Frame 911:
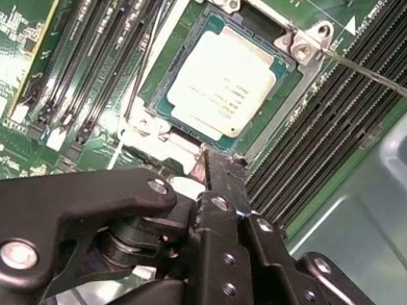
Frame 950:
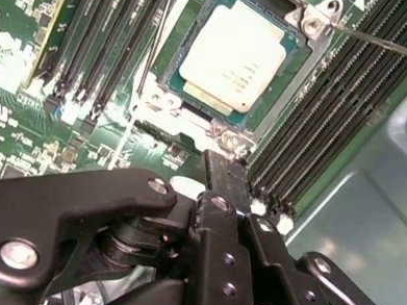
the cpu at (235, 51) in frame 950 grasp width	4.2 cm.
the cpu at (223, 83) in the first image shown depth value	19.8 cm.
